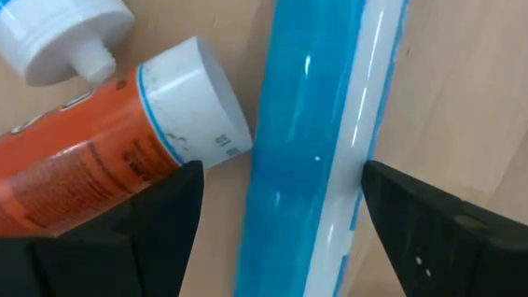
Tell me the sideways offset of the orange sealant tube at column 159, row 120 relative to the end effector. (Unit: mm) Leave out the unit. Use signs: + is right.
-37
